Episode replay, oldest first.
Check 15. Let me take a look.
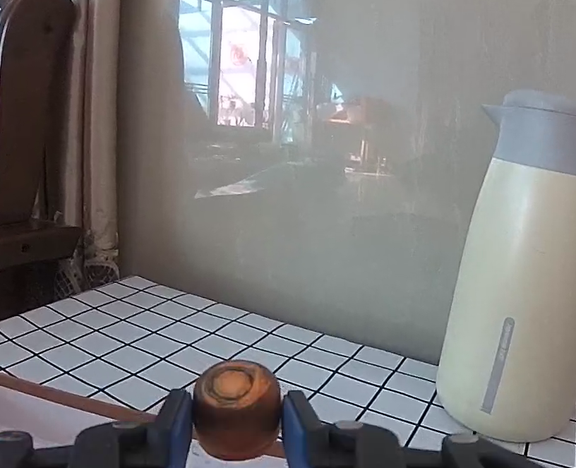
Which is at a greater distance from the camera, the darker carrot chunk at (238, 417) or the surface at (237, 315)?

The surface at (237, 315) is farther.

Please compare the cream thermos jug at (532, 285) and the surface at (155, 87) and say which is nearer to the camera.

It's the cream thermos jug at (532, 285).

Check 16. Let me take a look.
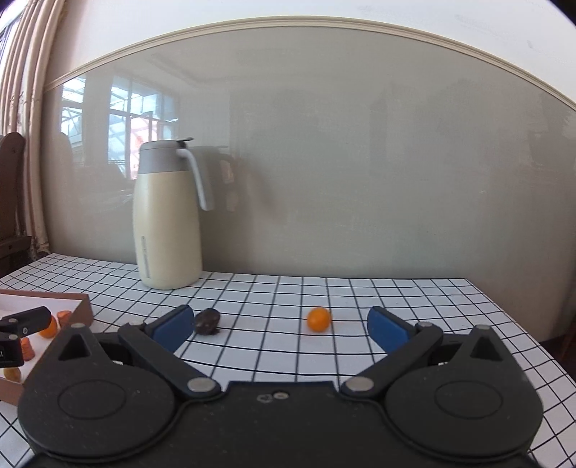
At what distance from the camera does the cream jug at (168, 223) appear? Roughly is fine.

0.43 m, roughly.

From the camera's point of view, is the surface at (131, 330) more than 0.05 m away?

Yes.

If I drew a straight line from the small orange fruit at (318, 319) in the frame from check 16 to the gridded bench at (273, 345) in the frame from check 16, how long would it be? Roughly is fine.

~0.07 m

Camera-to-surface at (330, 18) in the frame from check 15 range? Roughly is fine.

0.55 m.

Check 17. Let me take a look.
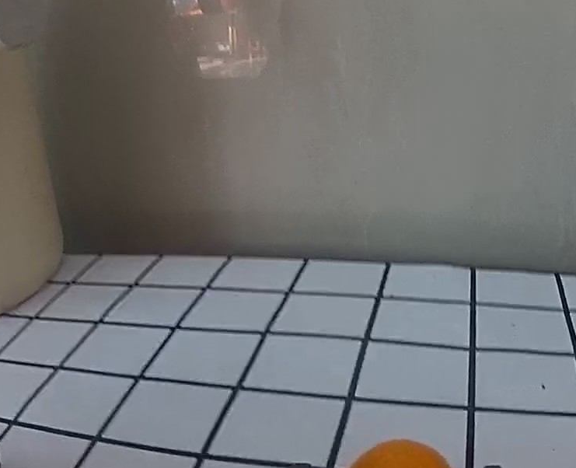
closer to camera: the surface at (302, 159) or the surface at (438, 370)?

The surface at (438, 370) is nearer.

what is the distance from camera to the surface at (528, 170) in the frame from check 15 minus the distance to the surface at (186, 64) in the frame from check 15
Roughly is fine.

That's about -0.29 m.

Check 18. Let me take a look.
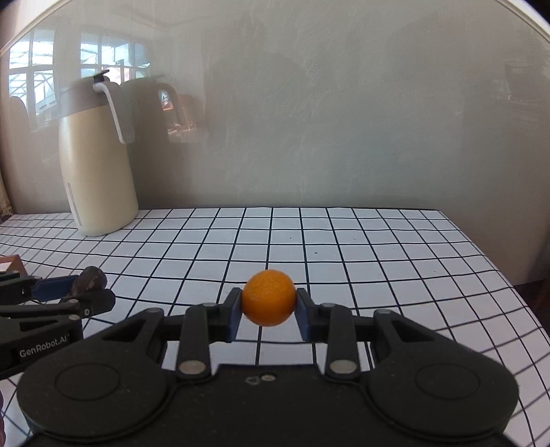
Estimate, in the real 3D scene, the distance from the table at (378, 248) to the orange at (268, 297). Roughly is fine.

I'd say 0.25 m.

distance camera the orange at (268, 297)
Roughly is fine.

The camera is 0.13 m from the orange at (268, 297).

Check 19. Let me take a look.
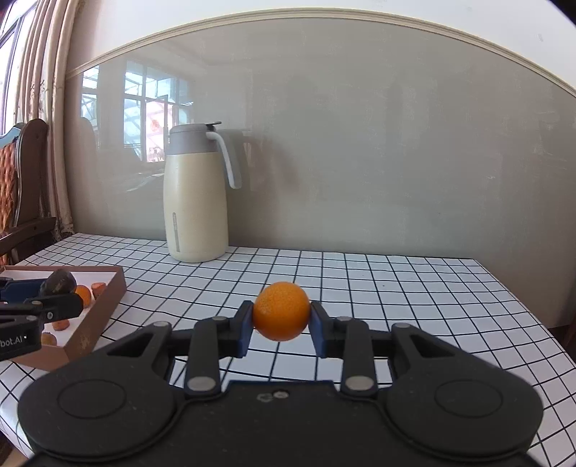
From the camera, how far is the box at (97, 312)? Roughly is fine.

The box at (97, 312) sits about 0.28 m away.

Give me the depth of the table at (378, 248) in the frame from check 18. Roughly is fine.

Its depth is about 0.33 m.

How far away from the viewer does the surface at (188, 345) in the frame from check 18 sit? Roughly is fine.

That's 0.07 m.

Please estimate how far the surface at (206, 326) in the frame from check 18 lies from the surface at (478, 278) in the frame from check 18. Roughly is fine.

Somewhere around 0.35 m.

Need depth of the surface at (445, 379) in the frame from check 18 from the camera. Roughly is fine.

Roughly 0.04 m.

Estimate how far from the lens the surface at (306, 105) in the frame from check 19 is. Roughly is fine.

That's 0.52 m.

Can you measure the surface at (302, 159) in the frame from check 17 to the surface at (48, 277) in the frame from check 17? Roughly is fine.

I'd say 0.17 m.

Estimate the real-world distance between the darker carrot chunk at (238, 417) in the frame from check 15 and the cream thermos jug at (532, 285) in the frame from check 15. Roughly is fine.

roughly 0.30 m

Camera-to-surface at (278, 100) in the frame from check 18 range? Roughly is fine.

About 0.39 m.

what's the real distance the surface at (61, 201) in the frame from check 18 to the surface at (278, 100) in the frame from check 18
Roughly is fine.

That's roughly 0.59 m.

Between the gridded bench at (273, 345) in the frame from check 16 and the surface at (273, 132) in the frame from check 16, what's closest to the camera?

I'd say the gridded bench at (273, 345) in the frame from check 16.

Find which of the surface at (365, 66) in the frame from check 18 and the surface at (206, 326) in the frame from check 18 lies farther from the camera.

The surface at (365, 66) in the frame from check 18 is further.

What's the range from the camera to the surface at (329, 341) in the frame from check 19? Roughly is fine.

Close to 0.10 m.

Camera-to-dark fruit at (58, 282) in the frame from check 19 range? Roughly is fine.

Somewhere near 0.15 m.

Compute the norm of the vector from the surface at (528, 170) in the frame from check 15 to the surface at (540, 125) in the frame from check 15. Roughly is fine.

Around 0.03 m, point to point.

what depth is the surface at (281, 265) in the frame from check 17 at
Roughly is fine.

It's 0.33 m away.

